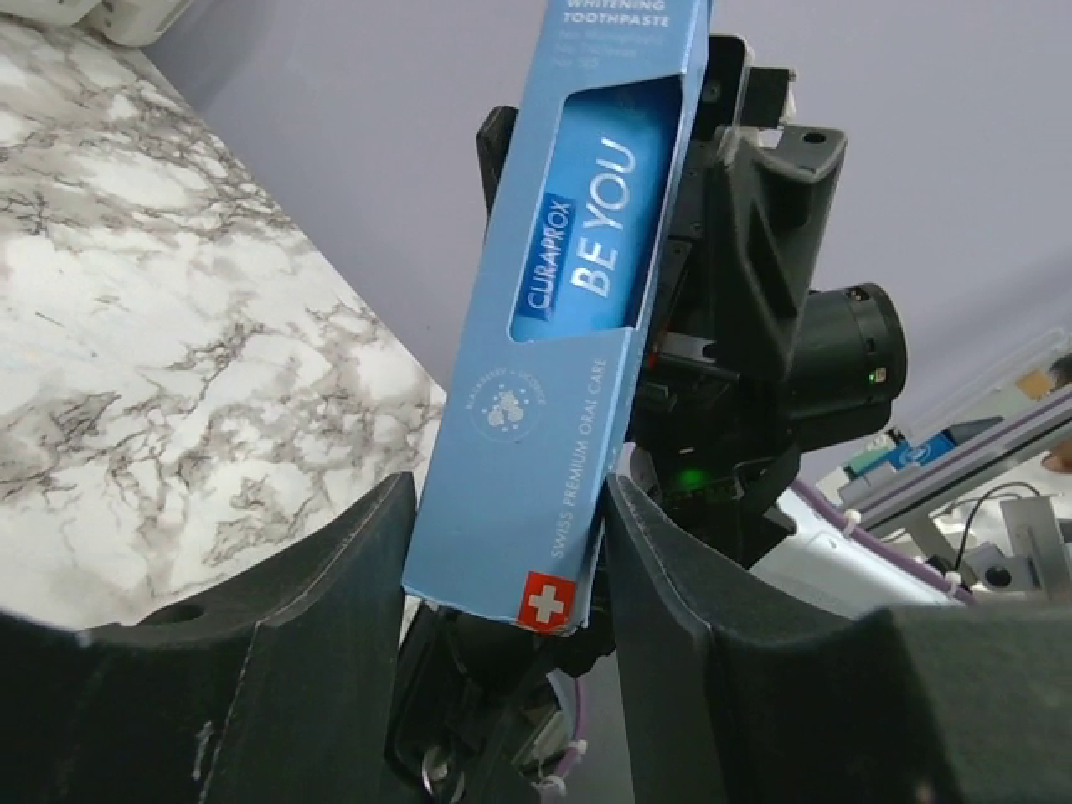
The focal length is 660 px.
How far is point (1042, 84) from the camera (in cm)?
53.4
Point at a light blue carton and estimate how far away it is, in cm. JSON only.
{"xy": [505, 545], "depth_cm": 12.5}
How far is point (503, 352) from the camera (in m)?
0.133
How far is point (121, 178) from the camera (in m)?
0.435
